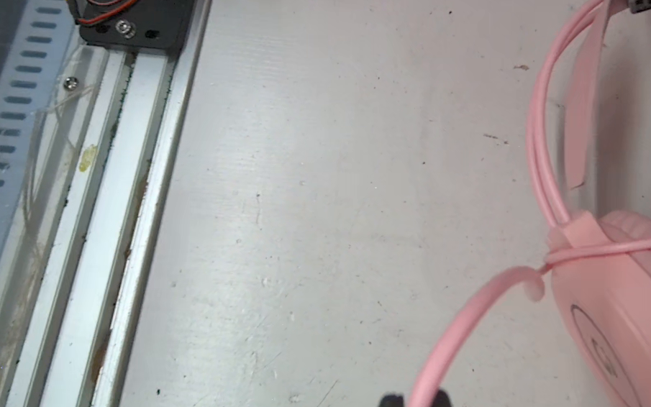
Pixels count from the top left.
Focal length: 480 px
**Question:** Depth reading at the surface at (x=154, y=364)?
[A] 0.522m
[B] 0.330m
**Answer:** B

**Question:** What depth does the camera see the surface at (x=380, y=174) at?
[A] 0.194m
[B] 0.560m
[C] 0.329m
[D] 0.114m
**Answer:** C

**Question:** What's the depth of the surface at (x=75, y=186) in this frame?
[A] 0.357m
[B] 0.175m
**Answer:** A

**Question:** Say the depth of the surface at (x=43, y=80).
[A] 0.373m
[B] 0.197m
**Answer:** A

